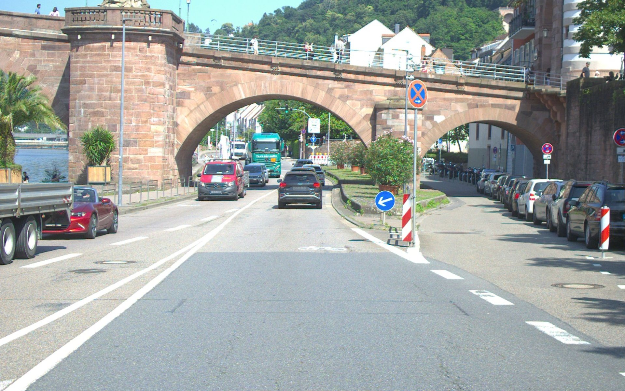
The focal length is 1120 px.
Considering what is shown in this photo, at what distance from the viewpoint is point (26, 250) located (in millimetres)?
19416

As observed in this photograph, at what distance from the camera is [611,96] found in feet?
141

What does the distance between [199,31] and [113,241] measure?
137 feet

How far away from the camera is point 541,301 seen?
13.6 metres

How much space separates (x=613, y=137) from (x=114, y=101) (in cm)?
2860

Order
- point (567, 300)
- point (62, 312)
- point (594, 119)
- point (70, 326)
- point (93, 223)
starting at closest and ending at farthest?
point (70, 326) → point (62, 312) → point (567, 300) → point (93, 223) → point (594, 119)

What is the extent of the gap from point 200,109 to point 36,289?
51.1m

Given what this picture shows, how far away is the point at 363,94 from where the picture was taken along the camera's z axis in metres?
64.8

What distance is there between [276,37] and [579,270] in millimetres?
48184

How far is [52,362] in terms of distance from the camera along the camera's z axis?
9093mm

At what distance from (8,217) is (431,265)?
23.2 feet

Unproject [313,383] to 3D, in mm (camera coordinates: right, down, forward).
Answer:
(25, 1384, 8107)

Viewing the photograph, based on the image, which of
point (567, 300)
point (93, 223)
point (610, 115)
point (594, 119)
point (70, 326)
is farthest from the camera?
point (594, 119)

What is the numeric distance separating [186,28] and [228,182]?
13.8 m

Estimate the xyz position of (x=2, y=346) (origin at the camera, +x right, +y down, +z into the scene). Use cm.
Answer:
(-272, 136, 987)

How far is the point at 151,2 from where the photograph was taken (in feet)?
202

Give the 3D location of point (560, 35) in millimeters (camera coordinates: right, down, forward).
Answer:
(15614, -9709, 69709)

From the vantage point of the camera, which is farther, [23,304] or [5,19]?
[5,19]

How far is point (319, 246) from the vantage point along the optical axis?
23595mm

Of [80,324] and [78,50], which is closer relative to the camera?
[80,324]

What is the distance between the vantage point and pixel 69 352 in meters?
9.51

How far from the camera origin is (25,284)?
15.3 meters
